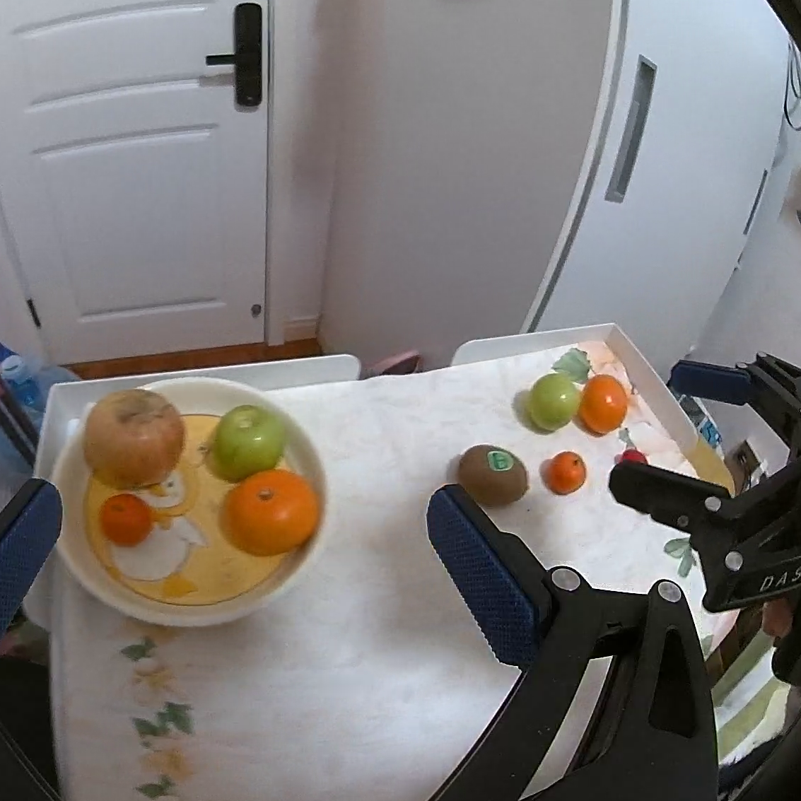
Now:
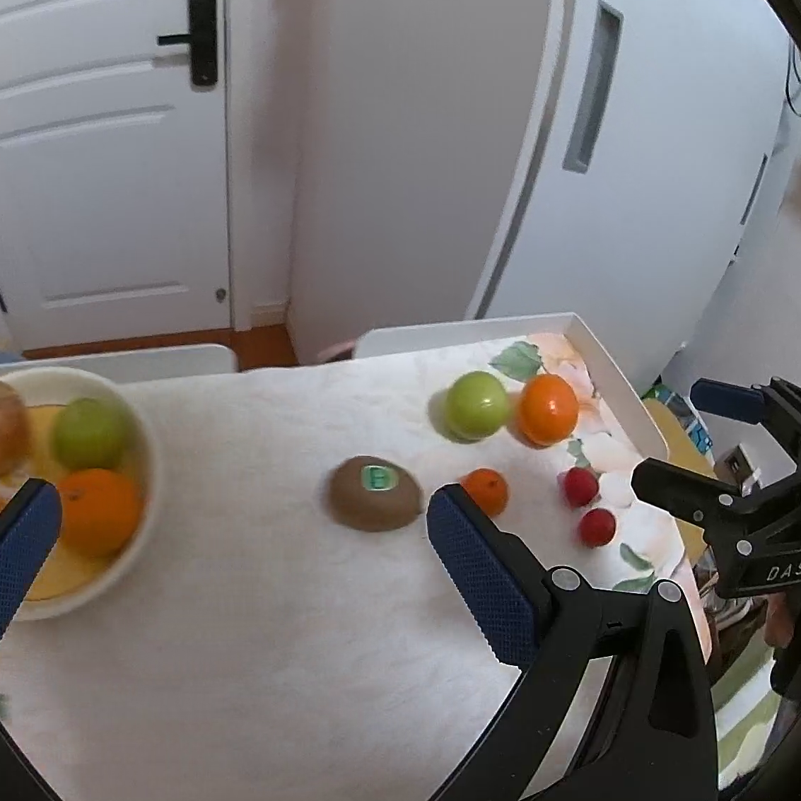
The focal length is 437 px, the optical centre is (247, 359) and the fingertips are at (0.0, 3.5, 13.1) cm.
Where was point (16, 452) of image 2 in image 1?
[177, 461]
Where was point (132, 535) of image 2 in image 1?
[316, 529]
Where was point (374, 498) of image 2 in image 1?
[499, 477]
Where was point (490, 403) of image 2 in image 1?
[566, 398]
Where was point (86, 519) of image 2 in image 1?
[273, 517]
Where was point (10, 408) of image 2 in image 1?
[172, 417]
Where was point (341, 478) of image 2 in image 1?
[467, 463]
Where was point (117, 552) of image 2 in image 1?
[300, 547]
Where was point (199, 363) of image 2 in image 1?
[326, 372]
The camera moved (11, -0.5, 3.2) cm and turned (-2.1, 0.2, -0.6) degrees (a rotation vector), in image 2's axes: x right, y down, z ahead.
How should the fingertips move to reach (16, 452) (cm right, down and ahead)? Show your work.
In image 1: (177, 461)
Lens distortion: too large to triangulate
Depth ≈ 26.8 cm
Right of the camera ≈ -16.0 cm
Down from the camera ≈ 6.5 cm
From the fingertips = (right, down, depth) - fingertips = (-16.0, 6.5, 26.8) - (0.0, 3.5, 13.1) = (-16.0, 3.0, 13.7) cm
Between the fingers? no
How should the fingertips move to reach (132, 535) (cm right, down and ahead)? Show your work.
In image 1: (316, 529)
Lens distortion: too large to triangulate
Depth ≈ 23.6 cm
Right of the camera ≈ -6.8 cm
Down from the camera ≈ 10.4 cm
From the fingertips = (right, down, depth) - fingertips = (-6.8, 10.4, 23.6) - (0.0, 3.5, 13.1) = (-6.8, 6.9, 10.5) cm
Between the fingers? no
